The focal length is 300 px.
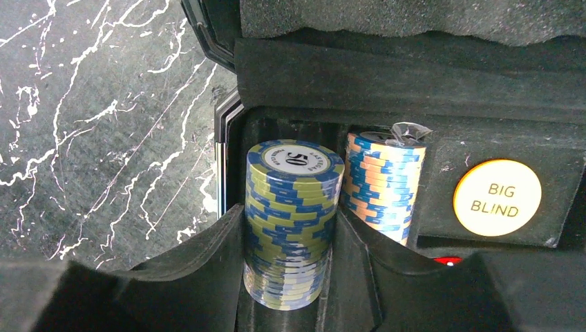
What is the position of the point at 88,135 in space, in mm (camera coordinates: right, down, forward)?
(-138, -23, 199)

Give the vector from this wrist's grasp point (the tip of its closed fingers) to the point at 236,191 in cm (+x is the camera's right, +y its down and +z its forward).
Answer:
(-2.8, -0.8, 0.6)

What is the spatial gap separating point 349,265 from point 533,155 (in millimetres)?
146

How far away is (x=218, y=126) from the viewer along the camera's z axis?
0.451 feet

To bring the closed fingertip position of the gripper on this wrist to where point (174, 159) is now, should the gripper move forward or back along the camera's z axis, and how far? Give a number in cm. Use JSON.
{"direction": "forward", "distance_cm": 5.0}

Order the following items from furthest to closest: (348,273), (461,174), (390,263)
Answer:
(461,174)
(348,273)
(390,263)

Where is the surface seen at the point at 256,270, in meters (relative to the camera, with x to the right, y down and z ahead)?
(-0.016, 0.044, 0.131)

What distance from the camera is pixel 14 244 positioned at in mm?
232

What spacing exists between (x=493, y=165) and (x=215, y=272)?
167 millimetres

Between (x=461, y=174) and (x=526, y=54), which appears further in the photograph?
(x=461, y=174)

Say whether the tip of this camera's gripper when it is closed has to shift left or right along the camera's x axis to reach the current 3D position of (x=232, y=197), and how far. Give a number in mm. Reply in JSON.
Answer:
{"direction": "left", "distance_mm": 29}

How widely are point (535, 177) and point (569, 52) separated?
8.2 centimetres

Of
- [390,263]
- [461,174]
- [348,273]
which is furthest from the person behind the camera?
[461,174]

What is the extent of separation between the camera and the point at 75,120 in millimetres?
197

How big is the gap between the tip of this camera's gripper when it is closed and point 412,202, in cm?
6.3

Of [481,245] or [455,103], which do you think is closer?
[455,103]

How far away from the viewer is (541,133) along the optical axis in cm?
13.7

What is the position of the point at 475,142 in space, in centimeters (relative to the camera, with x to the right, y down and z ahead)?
(10.6, -1.6, 17.3)

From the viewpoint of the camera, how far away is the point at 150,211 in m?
0.21

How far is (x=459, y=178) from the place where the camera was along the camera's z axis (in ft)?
0.59

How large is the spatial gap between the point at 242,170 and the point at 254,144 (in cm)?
1.6

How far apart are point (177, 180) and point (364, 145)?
129mm

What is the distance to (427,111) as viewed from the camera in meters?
0.13

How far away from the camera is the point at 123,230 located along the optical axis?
22.0 cm

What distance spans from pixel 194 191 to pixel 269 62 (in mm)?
120

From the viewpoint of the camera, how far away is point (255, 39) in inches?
4.59

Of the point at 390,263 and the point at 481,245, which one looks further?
the point at 481,245
